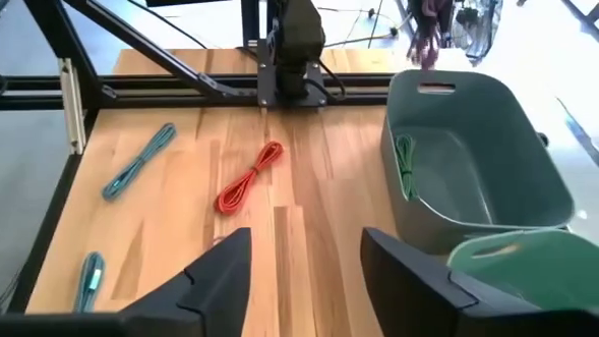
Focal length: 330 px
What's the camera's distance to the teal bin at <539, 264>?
39.9 cm.
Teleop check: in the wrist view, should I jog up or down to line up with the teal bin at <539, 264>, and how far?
17.5 cm down.
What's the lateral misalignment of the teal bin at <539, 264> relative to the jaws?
30.5 cm to the right.
